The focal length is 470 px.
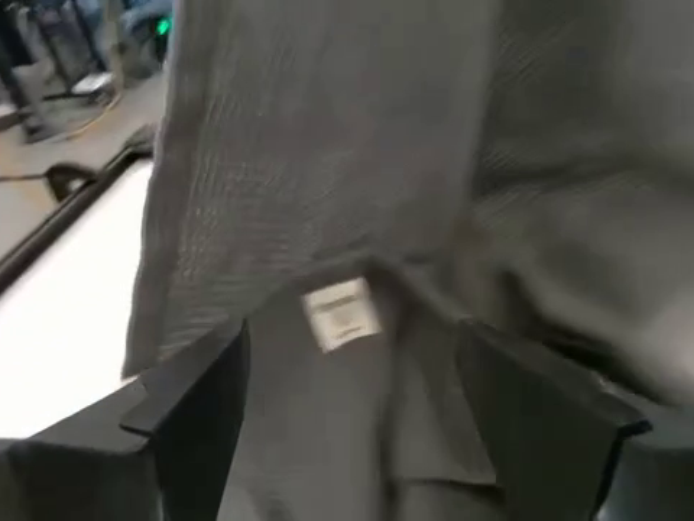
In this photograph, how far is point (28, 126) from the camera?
3.182 m

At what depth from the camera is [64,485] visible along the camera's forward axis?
0.129 feet

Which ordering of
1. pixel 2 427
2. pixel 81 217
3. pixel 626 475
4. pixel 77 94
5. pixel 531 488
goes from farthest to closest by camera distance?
pixel 77 94 → pixel 81 217 → pixel 2 427 → pixel 531 488 → pixel 626 475

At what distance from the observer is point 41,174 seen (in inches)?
104.27

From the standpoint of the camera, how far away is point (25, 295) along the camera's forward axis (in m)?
0.402

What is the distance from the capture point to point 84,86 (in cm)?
340.4

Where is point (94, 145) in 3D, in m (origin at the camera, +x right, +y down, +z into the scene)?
(-1.616, -0.737, 2.885)

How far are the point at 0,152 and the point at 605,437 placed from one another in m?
3.918

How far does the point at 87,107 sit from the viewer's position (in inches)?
136.21

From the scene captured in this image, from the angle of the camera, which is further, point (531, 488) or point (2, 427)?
point (2, 427)

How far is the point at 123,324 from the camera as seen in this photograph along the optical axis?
0.356 m

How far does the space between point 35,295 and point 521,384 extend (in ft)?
1.455

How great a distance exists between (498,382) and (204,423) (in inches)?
2.18

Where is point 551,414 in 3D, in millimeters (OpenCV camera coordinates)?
(33, 25, 77)

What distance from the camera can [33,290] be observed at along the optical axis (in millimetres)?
407

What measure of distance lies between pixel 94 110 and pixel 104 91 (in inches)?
6.55

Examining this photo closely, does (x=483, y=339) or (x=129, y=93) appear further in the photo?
(x=129, y=93)
